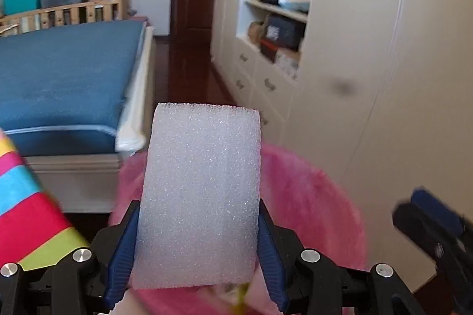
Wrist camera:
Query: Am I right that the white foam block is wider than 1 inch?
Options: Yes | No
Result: Yes
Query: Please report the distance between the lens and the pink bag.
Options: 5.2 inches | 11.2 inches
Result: 11.2 inches
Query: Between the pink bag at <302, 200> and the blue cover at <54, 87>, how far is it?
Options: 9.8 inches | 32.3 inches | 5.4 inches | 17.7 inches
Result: 32.3 inches
